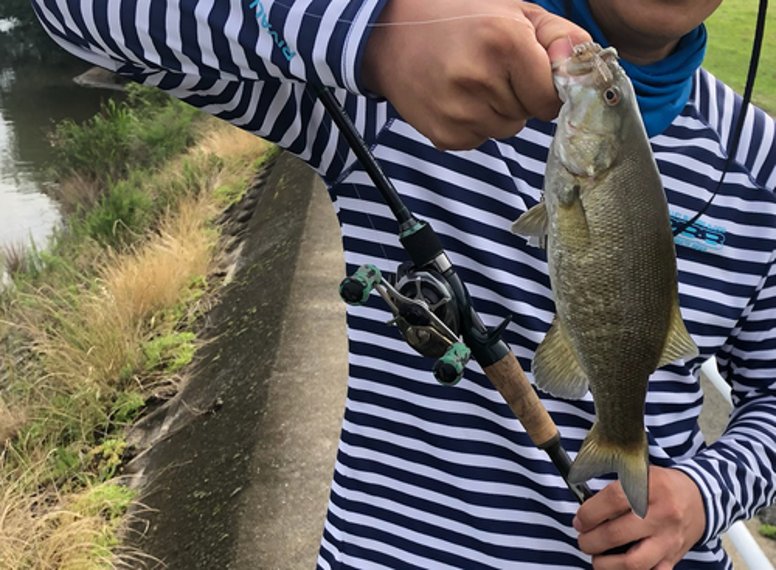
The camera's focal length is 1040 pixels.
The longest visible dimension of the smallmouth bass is 32.6 centimeters.
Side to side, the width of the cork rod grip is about 2.2 centimeters.
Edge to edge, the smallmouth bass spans 8.7 centimeters.
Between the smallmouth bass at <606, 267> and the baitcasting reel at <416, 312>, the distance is 14.0 centimeters.
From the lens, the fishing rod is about 76.8 centimeters away.
